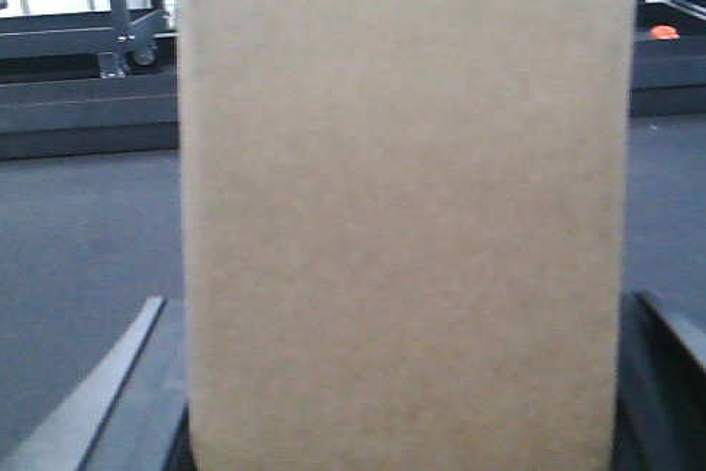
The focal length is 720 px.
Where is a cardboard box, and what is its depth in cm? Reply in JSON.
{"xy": [405, 157], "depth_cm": 7.6}
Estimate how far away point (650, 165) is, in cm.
89.5
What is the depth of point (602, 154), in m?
0.082
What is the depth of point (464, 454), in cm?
8.5
